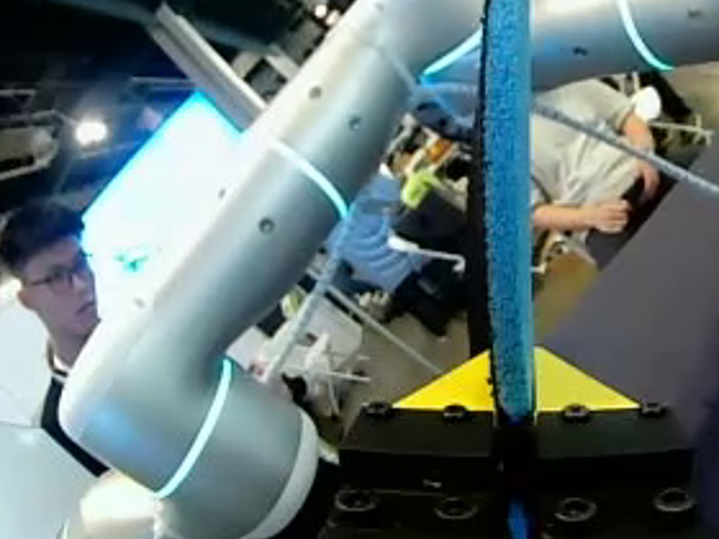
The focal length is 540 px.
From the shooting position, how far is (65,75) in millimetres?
5969

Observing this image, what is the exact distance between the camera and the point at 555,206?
1578 mm

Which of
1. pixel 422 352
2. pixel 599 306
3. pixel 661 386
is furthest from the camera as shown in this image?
pixel 422 352

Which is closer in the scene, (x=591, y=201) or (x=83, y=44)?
(x=591, y=201)

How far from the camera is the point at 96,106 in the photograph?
21.882 ft

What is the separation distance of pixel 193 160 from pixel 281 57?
20.457ft

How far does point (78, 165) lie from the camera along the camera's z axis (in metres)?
6.917

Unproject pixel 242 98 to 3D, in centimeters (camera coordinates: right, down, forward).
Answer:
(-163.2, -215.1, 686.1)

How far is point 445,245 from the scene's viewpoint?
109.86 inches

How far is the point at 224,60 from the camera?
7232 mm

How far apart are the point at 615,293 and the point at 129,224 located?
5.184ft

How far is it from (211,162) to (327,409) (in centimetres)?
285.6

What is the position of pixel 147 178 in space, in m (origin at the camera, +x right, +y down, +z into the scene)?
(-0.761, -0.275, 1.796)

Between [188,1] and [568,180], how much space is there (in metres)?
6.411

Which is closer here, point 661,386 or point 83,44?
point 661,386

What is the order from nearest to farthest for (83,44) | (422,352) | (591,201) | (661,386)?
(661,386) → (591,201) → (422,352) → (83,44)

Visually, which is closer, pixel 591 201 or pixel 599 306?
pixel 599 306

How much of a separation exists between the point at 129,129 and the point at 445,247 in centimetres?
581.4

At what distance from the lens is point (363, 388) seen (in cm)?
440.9

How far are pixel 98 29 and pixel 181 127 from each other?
535.5 centimetres

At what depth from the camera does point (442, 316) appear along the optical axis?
361.5cm

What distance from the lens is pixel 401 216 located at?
2.859m

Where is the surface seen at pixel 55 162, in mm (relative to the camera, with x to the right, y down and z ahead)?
(-4437, -1178, 6759)
